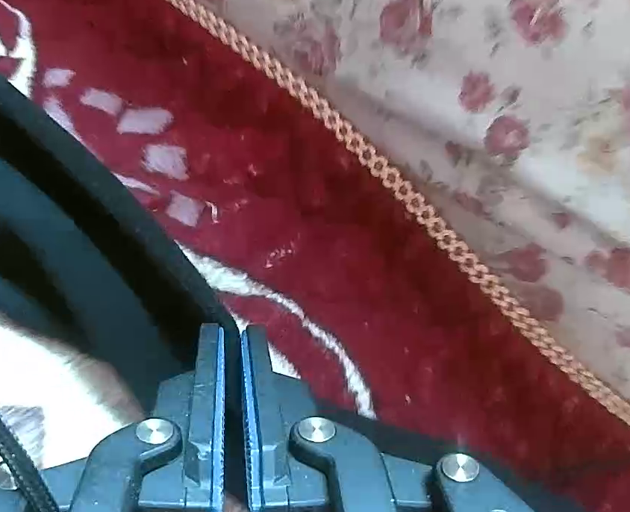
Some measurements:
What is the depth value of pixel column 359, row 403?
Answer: 0.184 m
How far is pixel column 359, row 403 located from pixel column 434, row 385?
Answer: 0.041 m
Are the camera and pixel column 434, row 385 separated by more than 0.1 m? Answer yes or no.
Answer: yes
